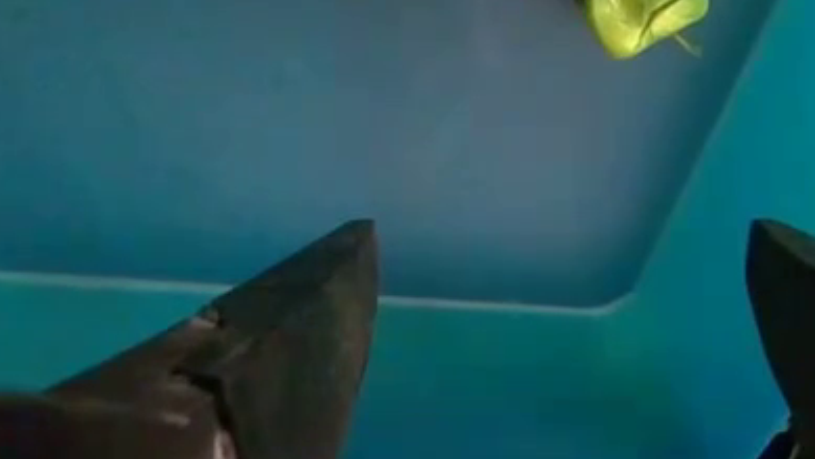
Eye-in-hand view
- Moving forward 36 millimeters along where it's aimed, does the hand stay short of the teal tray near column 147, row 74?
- yes
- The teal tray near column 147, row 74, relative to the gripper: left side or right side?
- left
